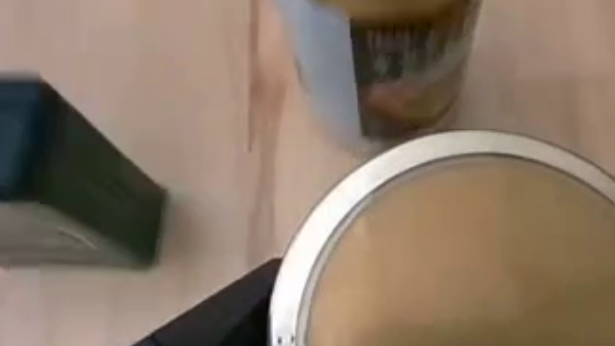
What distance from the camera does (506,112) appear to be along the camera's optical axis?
0.733 ft

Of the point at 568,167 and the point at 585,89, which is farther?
the point at 585,89

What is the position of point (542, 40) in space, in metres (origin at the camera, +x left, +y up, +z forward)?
(-0.092, 0.053, 0.232)

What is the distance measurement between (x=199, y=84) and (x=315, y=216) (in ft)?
0.556

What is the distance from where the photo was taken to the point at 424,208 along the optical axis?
81mm

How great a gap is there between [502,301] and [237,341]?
0.034 m

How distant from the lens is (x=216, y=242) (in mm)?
221

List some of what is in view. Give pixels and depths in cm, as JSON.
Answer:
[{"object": "round tan-topped cup", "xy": [489, 335], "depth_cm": 7.5}]

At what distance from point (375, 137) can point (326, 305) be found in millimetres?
128

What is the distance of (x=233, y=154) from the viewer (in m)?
0.232

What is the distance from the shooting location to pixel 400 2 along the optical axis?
13.7 cm

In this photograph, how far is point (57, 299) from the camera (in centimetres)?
22.2

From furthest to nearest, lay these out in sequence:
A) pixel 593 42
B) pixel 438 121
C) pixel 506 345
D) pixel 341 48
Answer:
pixel 593 42 > pixel 438 121 > pixel 341 48 > pixel 506 345

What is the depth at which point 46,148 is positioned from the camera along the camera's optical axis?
0.507 feet

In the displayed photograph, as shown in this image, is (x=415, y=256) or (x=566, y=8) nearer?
(x=415, y=256)

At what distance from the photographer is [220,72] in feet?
0.805

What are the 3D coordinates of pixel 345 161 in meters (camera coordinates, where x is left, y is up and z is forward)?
(-0.014, 0.004, 0.225)
